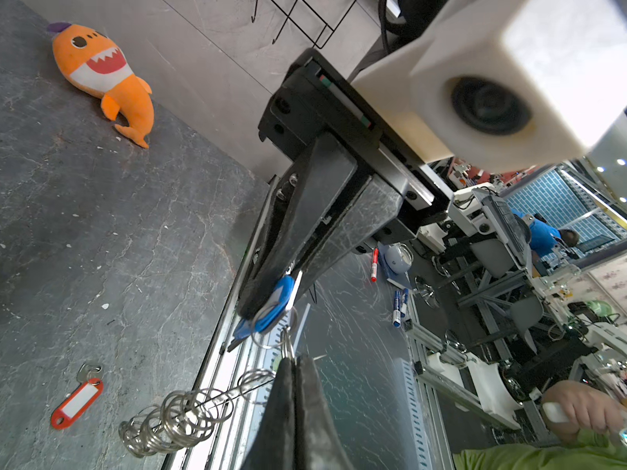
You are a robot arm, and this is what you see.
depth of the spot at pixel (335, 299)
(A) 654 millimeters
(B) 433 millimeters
A
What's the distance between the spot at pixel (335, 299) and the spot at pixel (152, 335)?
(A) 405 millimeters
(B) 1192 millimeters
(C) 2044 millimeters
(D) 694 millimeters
A
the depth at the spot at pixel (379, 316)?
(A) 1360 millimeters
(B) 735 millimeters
B
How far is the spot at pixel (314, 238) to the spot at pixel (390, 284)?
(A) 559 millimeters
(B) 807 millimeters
B
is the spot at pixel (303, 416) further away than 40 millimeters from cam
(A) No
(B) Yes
B
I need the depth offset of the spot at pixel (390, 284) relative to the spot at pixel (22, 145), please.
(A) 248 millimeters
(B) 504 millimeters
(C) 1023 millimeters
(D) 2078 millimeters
B
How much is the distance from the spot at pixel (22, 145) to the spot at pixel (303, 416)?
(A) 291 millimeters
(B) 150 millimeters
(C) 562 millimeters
C
